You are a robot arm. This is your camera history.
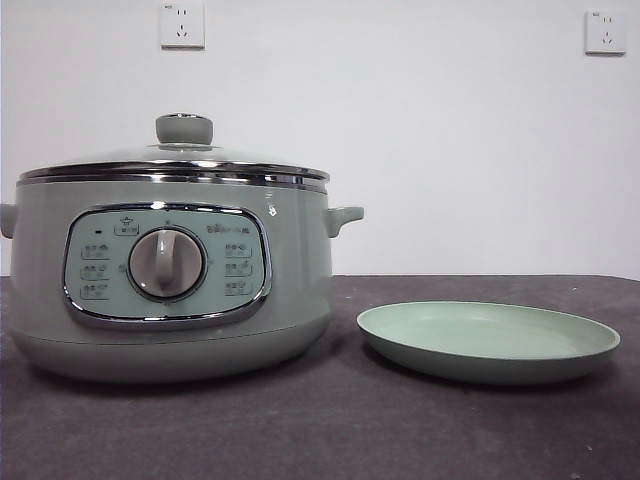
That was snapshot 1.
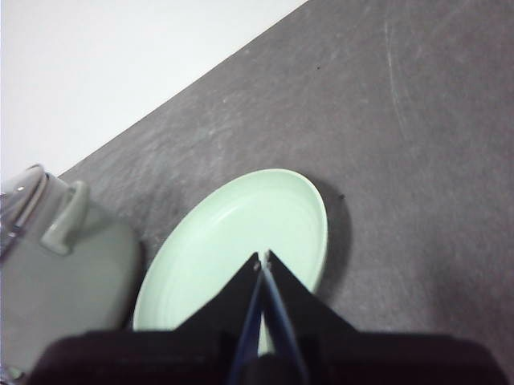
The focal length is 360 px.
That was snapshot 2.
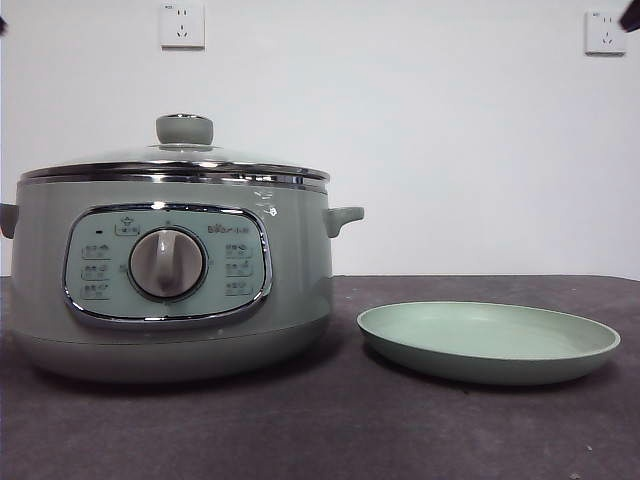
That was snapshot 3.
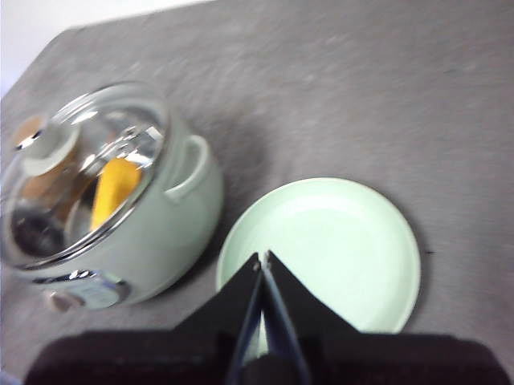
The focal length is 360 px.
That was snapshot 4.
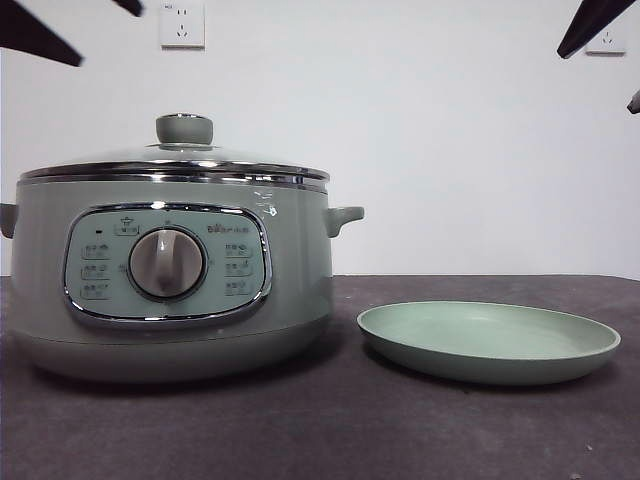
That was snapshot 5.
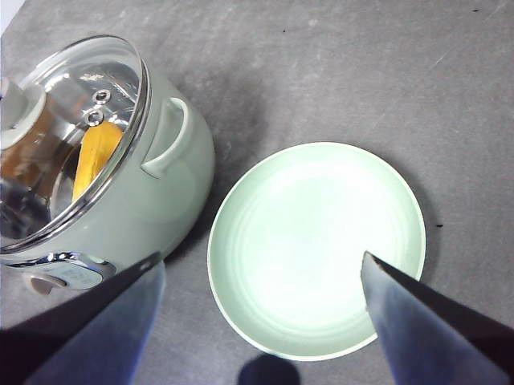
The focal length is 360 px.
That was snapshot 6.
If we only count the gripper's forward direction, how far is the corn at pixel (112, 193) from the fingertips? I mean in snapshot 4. About 280 millimeters.
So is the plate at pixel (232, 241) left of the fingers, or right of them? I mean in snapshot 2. My answer: left.
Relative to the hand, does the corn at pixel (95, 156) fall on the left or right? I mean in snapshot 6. I'd say left.
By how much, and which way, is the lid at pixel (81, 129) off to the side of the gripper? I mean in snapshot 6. It's 222 millimeters to the left.
